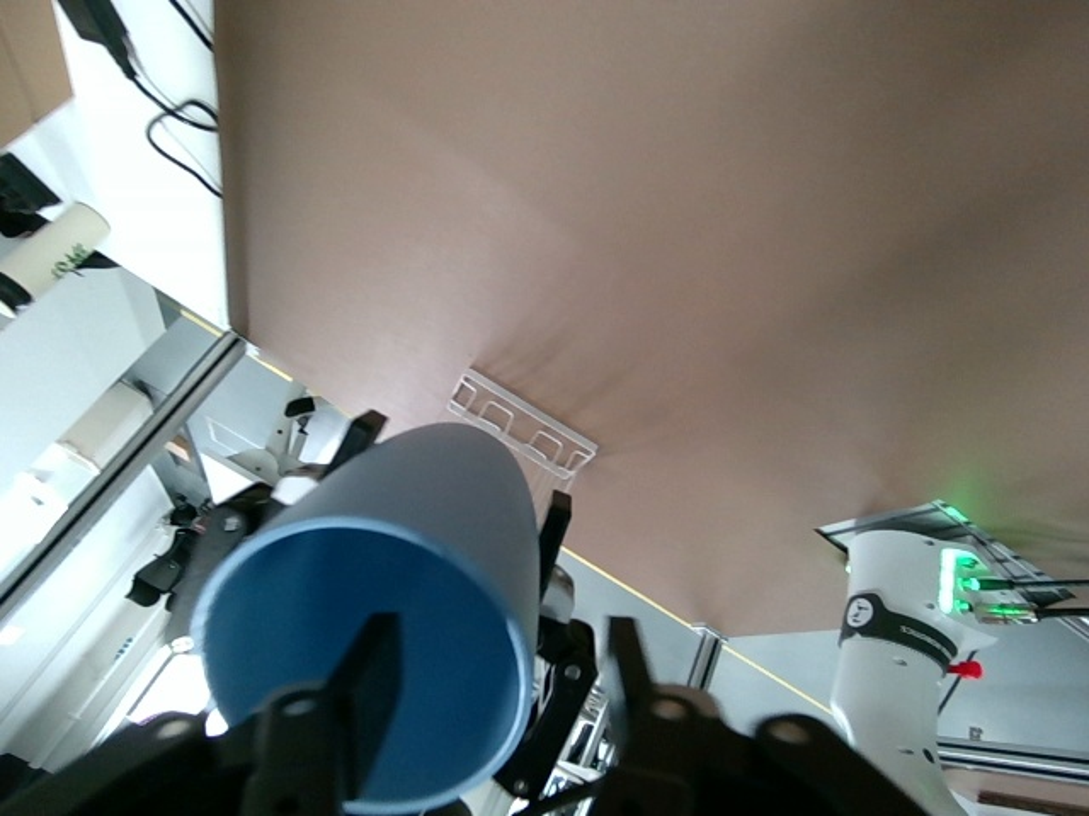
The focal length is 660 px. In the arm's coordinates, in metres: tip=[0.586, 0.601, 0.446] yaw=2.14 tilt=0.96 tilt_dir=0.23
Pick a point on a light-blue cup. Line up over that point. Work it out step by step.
Light-blue cup: pixel (417, 531)
Going straight down, the gripper lands at: (513, 633)
Offset right in the picture ~ -0.026 m
Offset up in the picture ~ 0.028 m
Picture right, in the arm's axes = (cos(yaw), sin(yaw)) = (cos(2.14), sin(2.14)) = (-0.539, 0.842)
Picture up, in the arm's axes = (-sin(yaw), cos(yaw)) = (-0.842, -0.539)
Move = offset right * picture right + offset up * picture up = -0.026 * (-0.539, 0.842) + 0.028 * (-0.842, -0.539) = (-0.010, -0.037) m
Goal = tip + move = (0.586, 0.601) + (-0.010, -0.037) = (0.576, 0.564) m
Distance to move = sqrt((-0.010)**2 + (-0.037)**2) = 0.038 m
Lined up before the move (within 0.02 m)? 0.038 >= 0.02, so no
